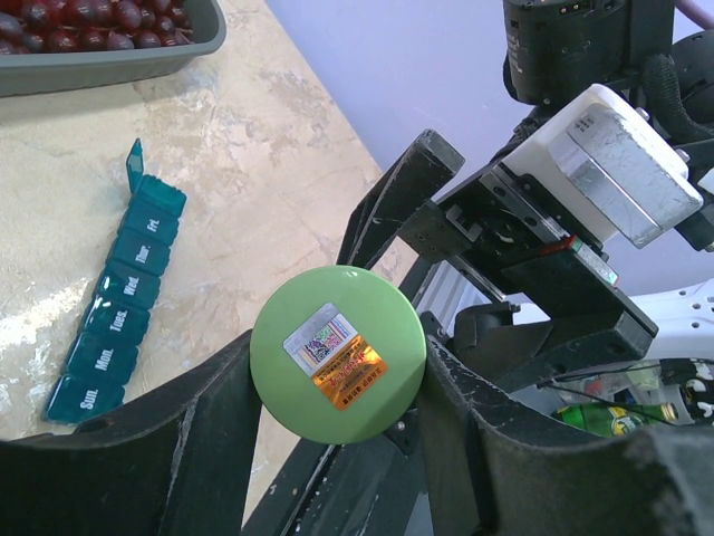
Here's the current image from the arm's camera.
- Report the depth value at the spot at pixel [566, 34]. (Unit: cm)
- 19.6cm or so.
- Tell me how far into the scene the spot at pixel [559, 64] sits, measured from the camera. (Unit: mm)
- Roughly 207mm.
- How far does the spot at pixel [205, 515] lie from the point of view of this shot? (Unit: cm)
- Approximately 9.0cm.
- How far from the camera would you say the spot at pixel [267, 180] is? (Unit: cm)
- Looks like 49.6cm.
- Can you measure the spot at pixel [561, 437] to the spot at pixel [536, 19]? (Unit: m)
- About 0.196m.
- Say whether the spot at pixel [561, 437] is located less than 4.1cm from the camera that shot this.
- no
